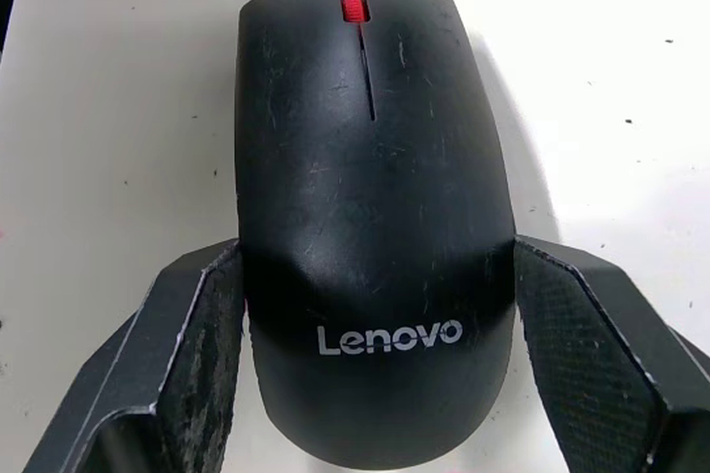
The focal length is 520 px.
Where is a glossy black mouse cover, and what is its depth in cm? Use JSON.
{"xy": [375, 205], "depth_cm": 9.0}
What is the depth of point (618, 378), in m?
0.06
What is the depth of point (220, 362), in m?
0.08
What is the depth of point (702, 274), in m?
0.12
